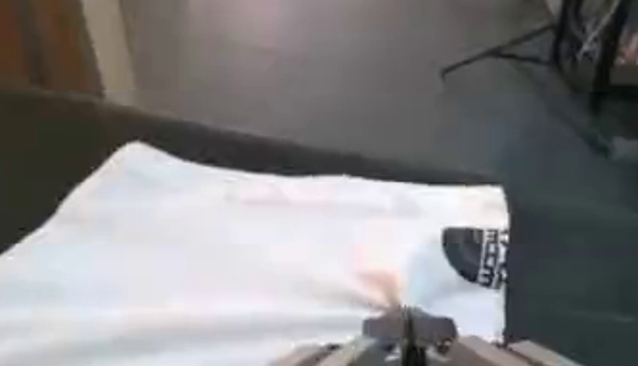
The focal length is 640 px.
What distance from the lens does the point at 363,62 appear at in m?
2.220

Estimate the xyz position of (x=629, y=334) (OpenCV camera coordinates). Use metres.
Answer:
(0.113, 0.055, 0.219)

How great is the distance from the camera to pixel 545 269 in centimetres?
24.7

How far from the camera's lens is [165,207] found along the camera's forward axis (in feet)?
0.896

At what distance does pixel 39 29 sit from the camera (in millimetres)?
1045

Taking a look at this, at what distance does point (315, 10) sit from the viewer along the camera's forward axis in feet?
8.639

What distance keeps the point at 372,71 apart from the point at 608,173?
860 mm

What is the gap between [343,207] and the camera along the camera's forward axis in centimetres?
27.3

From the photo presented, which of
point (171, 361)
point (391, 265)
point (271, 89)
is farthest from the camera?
point (271, 89)

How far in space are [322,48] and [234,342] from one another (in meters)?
2.157

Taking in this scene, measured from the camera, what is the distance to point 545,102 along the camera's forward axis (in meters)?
2.001

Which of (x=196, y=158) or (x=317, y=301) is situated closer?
(x=317, y=301)

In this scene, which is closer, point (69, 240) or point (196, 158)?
point (69, 240)

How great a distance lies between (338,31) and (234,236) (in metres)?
2.271

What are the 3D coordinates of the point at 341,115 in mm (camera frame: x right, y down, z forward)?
(73, -201, 1906)

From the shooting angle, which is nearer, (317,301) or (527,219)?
(317,301)

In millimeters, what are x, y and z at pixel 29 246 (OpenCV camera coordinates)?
(-110, 24, 254)

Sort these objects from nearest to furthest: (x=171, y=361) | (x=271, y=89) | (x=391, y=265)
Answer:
(x=171, y=361) < (x=391, y=265) < (x=271, y=89)

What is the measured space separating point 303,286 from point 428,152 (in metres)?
1.547

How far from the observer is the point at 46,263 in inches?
9.70

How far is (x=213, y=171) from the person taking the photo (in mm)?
297

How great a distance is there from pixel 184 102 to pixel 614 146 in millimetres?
1275

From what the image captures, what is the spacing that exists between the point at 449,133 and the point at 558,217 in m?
1.593
